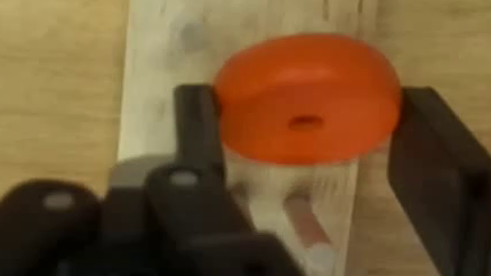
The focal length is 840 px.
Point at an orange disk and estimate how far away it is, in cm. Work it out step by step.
Position in the image: (308, 89)
Opposite edges: (218, 99), (400, 99)
Apparent span = 400 − 218 = 182 px
Actual span ≈ 3.4 cm
Distance from the camera = focal length × actual span ÷ apparent span = 840 × 3.4 ÷ 182 = 15.7 cm
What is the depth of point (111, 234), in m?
0.119
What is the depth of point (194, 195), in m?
0.121
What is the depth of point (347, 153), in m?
0.163
